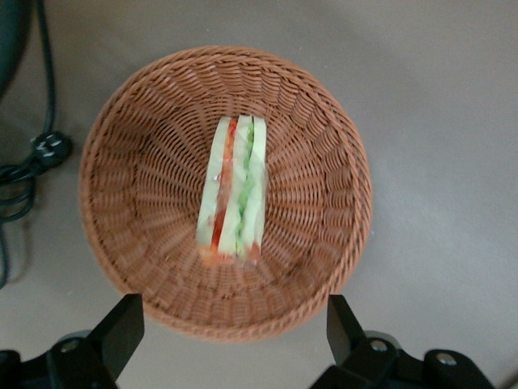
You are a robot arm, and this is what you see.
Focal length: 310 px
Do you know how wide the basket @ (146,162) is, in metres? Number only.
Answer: 0.293
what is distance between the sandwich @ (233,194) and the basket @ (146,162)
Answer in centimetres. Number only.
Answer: 14.9
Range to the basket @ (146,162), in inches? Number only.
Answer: 14.0
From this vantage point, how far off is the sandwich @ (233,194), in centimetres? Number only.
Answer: 26.0
